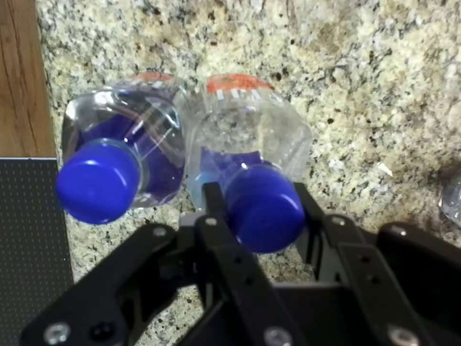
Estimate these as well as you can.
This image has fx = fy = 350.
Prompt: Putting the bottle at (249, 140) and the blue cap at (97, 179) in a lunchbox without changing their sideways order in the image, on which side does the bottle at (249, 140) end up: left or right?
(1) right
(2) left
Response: (1)

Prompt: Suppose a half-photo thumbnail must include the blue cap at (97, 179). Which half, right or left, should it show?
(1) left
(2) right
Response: (1)

